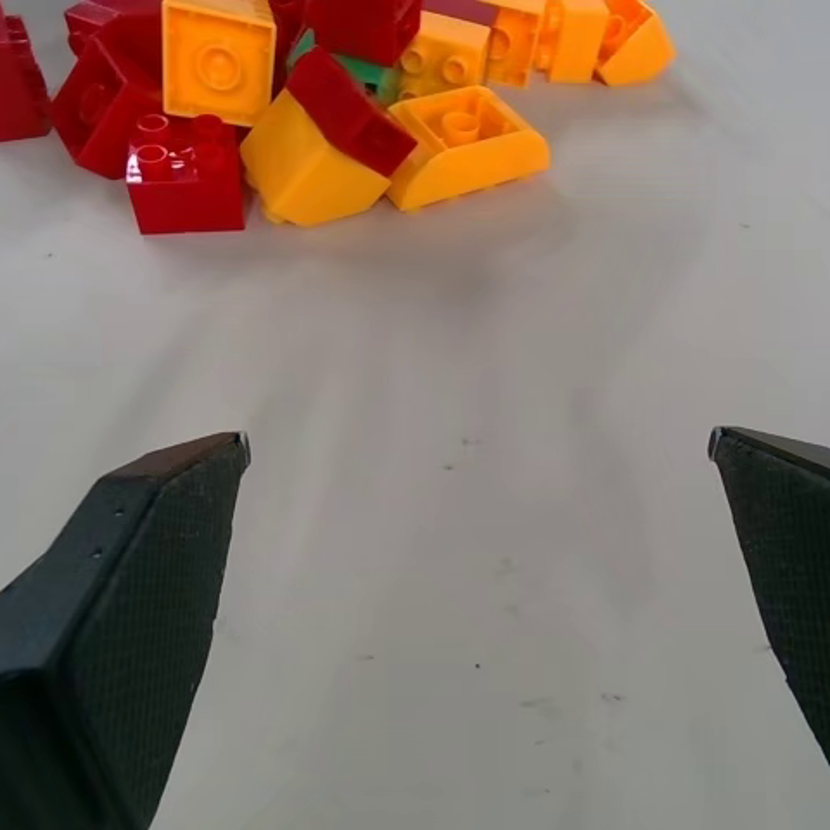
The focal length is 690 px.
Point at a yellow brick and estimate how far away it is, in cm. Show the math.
Position in the image: (217, 42)
Opposite edges: (163, 63), (272, 63)
Size in the image = 272 − 163 = 109 px
Actual size ≈ 3.0 cm
Distance = focal length × actual size ÷ size in the image = 690 × 3.0 ÷ 109 = 19.0 cm
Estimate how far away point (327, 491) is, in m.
0.164
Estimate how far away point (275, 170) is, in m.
0.203
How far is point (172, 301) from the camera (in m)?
0.193
